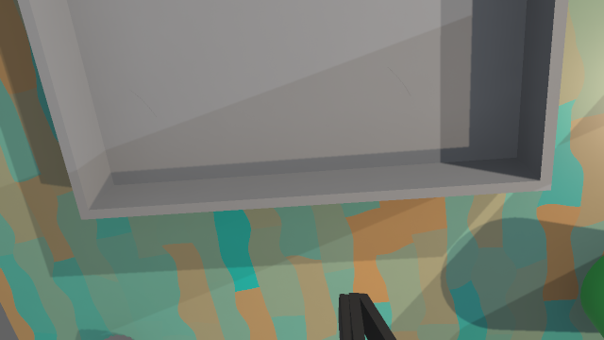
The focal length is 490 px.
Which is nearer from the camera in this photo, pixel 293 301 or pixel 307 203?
pixel 307 203

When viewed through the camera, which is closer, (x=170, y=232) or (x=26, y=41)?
(x=26, y=41)

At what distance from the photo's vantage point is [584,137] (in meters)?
0.290

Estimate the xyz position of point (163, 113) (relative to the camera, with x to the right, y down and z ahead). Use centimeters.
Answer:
(-8.3, -3.4, 29.7)

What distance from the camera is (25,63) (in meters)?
0.294

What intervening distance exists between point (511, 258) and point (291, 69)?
189 millimetres

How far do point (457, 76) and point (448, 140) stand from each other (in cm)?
3.8

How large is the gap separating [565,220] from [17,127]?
350mm

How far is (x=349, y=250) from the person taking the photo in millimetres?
327

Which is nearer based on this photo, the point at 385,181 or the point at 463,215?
the point at 385,181

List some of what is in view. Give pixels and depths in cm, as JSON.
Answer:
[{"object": "tray", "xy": [297, 99], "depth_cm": 28.9}]

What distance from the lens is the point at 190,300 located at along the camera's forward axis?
1.149ft

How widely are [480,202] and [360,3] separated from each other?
0.143 metres

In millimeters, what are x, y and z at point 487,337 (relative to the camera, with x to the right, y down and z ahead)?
(131, 118, 346)

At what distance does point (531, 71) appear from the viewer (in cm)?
26.2

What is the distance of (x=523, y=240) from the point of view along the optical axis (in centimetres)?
31.7

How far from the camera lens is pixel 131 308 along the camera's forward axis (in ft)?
1.167

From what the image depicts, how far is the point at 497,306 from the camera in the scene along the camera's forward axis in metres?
0.336
